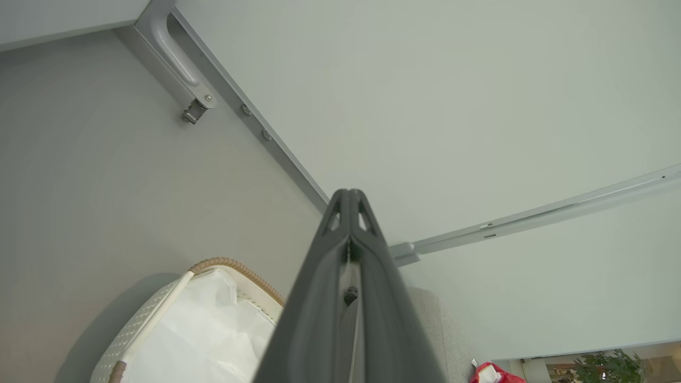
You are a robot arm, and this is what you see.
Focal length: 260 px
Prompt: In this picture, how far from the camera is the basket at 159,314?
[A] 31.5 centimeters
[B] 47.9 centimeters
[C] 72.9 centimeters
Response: A

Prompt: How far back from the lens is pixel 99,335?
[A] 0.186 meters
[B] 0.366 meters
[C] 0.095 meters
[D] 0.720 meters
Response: B

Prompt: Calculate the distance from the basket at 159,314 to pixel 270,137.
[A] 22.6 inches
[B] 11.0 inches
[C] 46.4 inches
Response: A

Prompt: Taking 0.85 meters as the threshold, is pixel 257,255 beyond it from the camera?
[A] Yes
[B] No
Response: B

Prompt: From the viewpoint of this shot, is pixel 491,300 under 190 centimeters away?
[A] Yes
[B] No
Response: A

